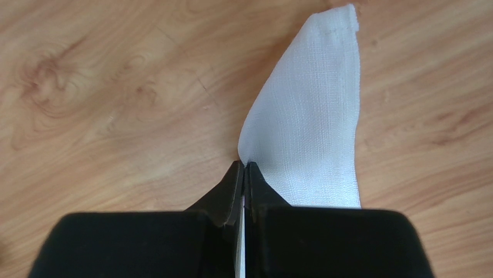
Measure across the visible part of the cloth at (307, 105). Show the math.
True span ≈ 5.6 cm
Endpoints: (252, 106), (359, 105)
Apparent span = sqrt((359 - 252)^2 + (106 - 105)^2) = 107 px
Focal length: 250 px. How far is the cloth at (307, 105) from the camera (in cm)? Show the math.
Depth = focal length * true span / apparent span = 250 * 5.6 / 107 = 13.1 cm
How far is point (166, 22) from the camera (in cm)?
12.3
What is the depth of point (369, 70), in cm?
12.4
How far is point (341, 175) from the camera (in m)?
0.15
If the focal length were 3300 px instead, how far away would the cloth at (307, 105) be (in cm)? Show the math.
Depth = focal length * true span / apparent span = 3300 * 5.6 / 107 = 172.7 cm
